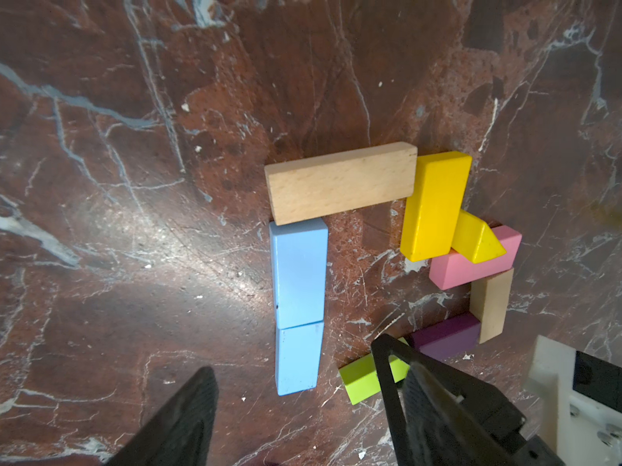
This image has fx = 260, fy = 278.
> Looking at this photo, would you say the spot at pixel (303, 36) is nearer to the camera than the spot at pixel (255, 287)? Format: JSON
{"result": true}
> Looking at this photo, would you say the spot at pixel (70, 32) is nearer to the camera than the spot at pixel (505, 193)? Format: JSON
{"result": true}
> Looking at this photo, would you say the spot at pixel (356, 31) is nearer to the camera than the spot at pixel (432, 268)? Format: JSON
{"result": true}
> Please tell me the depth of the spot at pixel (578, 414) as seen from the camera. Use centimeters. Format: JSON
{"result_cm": 15.4}
